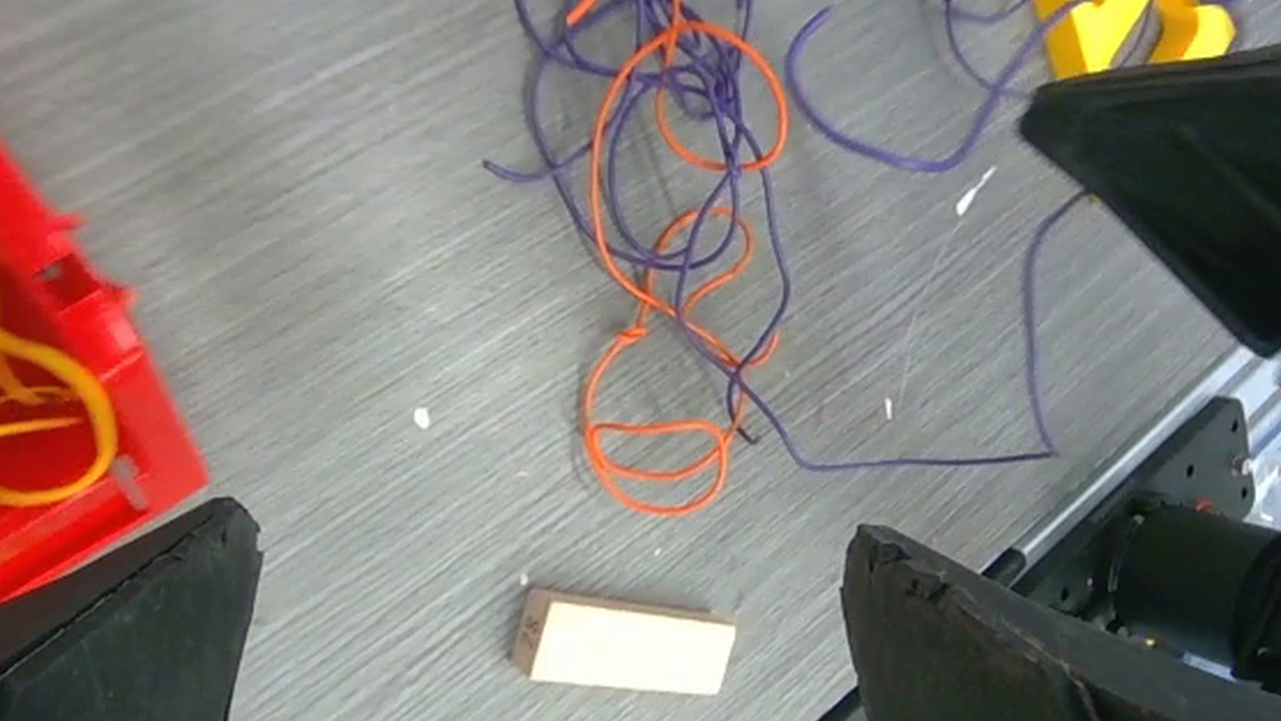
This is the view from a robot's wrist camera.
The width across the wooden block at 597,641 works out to 1.1 in.
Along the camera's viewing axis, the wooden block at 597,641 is 12.0 in out.
